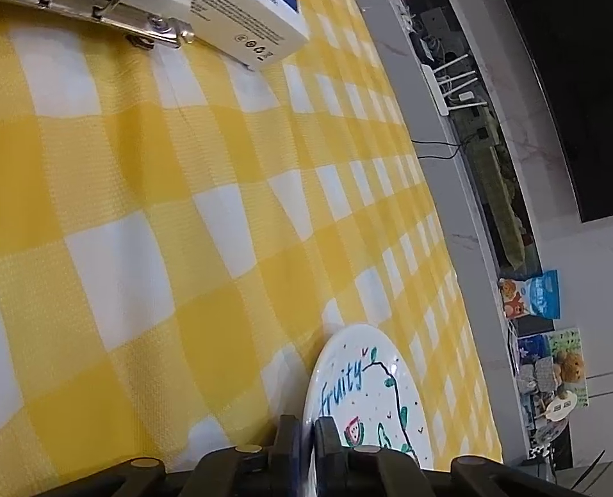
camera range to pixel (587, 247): 153.6 centimetres
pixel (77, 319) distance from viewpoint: 9.2 centimetres
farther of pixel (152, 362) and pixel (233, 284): pixel (233, 284)
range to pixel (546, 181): 155.4 centimetres
